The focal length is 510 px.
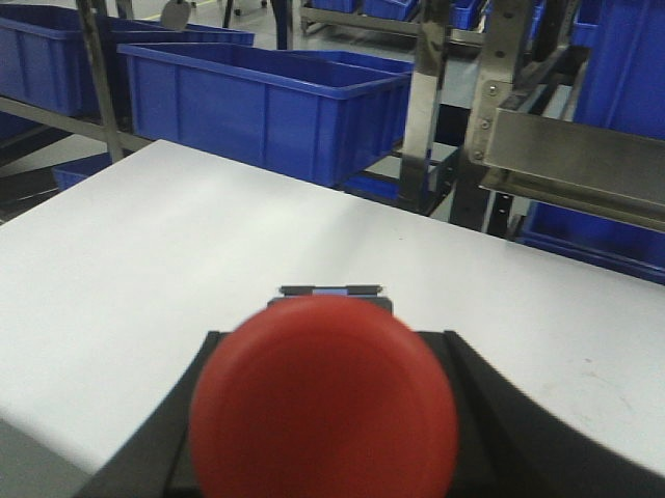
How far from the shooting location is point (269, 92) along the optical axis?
0.848m

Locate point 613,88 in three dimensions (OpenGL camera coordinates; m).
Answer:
(0.301, 0.154, -0.551)

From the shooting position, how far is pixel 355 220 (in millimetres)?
714

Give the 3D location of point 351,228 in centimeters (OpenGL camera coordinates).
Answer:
(2.9, 0.5, -69.8)

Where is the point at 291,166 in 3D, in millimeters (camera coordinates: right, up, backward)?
(-67, 114, -884)

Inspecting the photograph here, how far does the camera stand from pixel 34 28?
101.0cm

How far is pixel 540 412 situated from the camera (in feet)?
0.281

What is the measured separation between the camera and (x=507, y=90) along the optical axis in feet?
2.288

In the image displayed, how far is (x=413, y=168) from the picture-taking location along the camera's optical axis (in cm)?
79.8

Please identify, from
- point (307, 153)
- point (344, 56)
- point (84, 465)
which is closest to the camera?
point (84, 465)

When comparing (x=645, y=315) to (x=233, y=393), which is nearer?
(x=233, y=393)

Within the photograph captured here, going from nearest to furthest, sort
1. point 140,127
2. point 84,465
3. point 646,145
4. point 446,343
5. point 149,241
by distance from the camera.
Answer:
point 446,343 → point 84,465 → point 646,145 → point 149,241 → point 140,127

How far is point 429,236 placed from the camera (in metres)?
0.690

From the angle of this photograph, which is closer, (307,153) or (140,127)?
(307,153)

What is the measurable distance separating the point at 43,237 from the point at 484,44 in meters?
0.620

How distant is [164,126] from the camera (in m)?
0.974

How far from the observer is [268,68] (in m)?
1.203

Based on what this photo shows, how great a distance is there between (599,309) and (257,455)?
60.2 cm

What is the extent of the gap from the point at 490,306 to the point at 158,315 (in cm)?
36.6

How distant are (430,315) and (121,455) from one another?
514 mm

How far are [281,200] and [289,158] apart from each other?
0.154 meters

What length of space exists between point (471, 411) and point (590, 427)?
1.466 ft

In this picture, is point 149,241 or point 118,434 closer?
point 118,434
